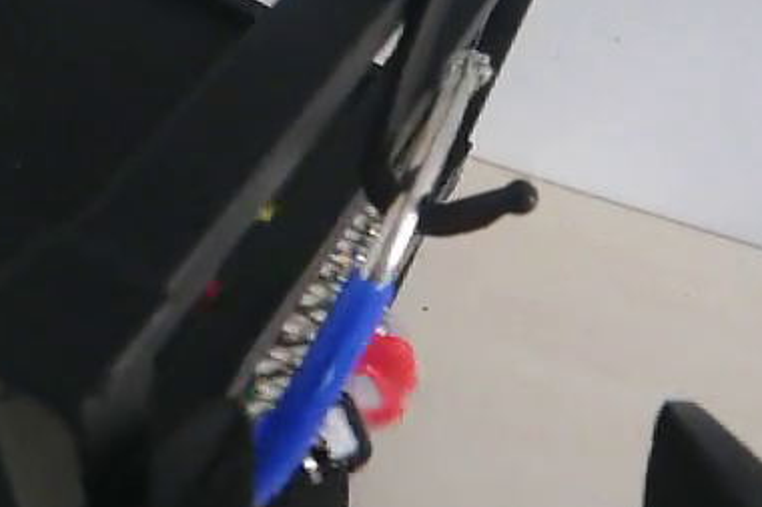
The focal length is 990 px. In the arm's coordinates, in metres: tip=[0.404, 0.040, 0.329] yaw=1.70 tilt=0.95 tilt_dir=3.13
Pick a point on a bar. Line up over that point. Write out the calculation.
Bar: at (225, 151)
Where the gripper would land: below the image
Error right in the image ≈ -0.030 m
Error up in the image ≈ 0.015 m
Image right, in the arm's axes = (cos(yaw), sin(yaw)) = (cos(1.70), sin(1.70)) = (-0.129, 0.992)
Image up, in the arm's axes = (-sin(yaw), cos(yaw)) = (-0.992, -0.129)
Move = error right × image right + error up × image up = -0.030 × (-0.129, 0.992) + 0.015 × (-0.992, -0.129) = (-0.011, -0.032) m
New position = tip + move = (0.404, 0.040) + (-0.011, -0.032) = (0.393, 0.008) m
Length of the move = √((-0.011)² + (-0.032)²) = 0.034 m
Lined up before moving (within 0.02 m)? 0.034 ≥ 0.02, so no
